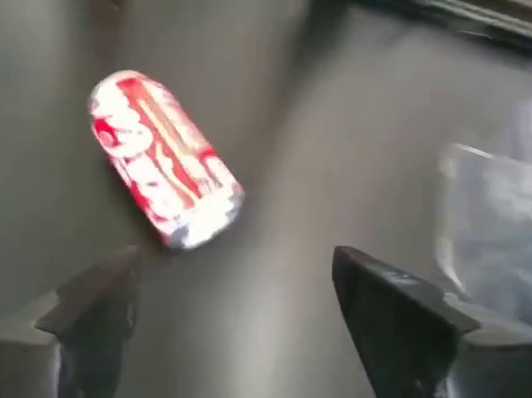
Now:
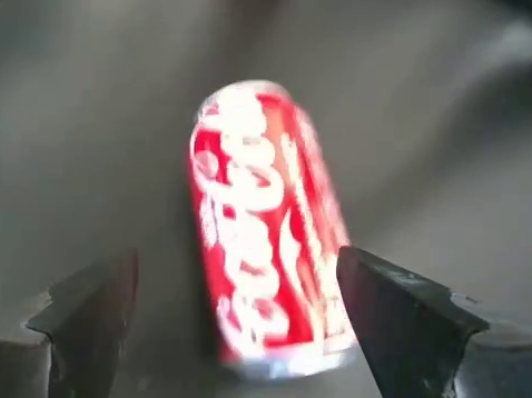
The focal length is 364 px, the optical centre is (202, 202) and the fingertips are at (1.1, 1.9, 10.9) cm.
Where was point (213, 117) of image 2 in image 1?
[97, 108]
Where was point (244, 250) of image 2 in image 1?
[144, 176]
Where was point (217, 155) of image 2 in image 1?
[107, 130]
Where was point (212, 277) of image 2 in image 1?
[138, 201]
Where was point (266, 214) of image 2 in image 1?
[147, 151]
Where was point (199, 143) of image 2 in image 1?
[97, 128]
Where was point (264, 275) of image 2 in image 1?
[160, 184]
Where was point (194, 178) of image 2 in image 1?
[104, 149]
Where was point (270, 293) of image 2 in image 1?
[168, 192]
